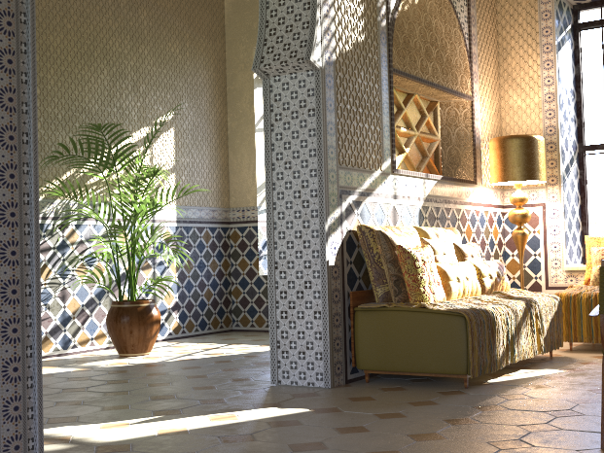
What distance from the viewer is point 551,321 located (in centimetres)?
987

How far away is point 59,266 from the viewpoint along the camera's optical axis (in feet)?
38.4

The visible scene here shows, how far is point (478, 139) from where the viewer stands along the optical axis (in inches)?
464

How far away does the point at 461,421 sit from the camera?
6472 mm

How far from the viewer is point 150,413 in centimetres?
727

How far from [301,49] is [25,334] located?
4189 mm

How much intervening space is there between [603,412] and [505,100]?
7735 millimetres

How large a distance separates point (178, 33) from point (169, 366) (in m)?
6.34

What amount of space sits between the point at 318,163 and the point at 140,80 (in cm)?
614

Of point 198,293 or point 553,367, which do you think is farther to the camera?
point 198,293

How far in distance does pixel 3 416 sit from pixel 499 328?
4926mm

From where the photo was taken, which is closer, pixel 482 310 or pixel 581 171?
pixel 482 310

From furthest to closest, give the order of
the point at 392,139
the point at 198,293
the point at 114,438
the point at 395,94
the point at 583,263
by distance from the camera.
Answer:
the point at 198,293
the point at 583,263
the point at 395,94
the point at 392,139
the point at 114,438

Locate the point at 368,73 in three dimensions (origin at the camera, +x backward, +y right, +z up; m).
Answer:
(-9.24, 0.71, 1.65)

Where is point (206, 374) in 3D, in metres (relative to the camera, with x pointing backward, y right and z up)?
(-9.60, -1.06, -1.65)

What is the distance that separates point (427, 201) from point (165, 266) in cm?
522

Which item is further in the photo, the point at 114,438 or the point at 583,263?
the point at 583,263

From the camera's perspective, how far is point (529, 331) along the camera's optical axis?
917 cm

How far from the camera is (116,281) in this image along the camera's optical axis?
1196 centimetres

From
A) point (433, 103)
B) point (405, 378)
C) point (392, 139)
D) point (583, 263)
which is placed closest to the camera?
point (405, 378)

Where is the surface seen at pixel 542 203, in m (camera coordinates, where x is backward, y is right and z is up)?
(-12.21, 3.43, 0.33)

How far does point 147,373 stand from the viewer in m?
9.89

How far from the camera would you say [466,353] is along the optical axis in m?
7.91
